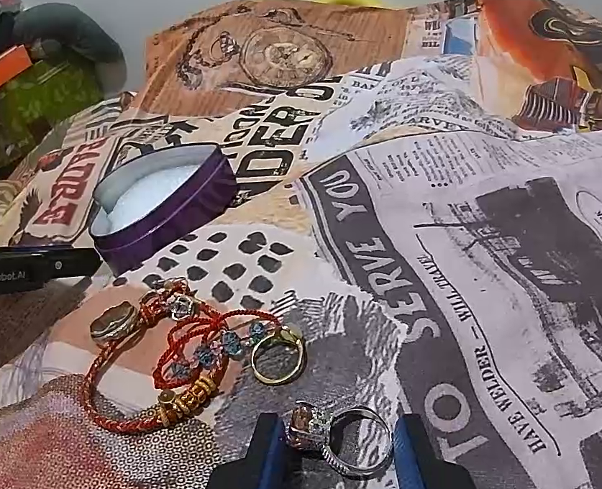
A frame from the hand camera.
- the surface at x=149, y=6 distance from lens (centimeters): 143
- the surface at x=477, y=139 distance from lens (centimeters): 25
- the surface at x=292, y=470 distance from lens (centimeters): 11
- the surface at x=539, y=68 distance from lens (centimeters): 49
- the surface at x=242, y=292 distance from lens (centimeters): 18
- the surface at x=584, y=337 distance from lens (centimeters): 14
